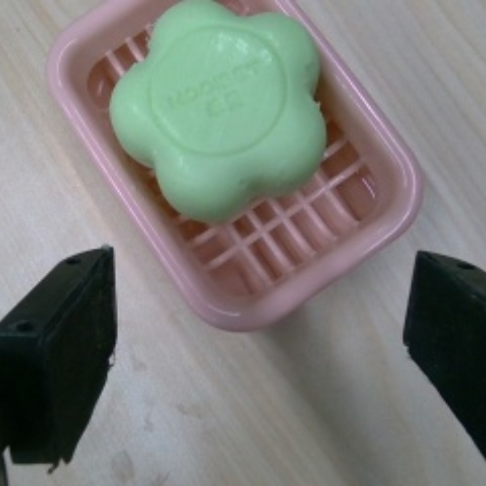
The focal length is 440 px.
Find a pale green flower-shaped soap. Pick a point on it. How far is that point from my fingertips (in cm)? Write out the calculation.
Where the fingertips would meet: at (252, 268), depth ≈ 11.2 cm
Pale green flower-shaped soap: at (217, 118), depth ≈ 12.2 cm
Forward = object depth − fingertip depth = 12.2 − 11.2 = 1.0 cm
Right of the fingertips ≈ -0.9 cm
Down from the fingertips ≈ -4.1 cm
Straight-line distance = √(forward² + right² + down²) = √(1.0² + (-0.9)² + (-4.1)²) = 4.3 cm
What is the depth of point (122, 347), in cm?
17.0
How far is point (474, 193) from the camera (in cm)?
16.5
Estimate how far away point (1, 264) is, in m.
0.177
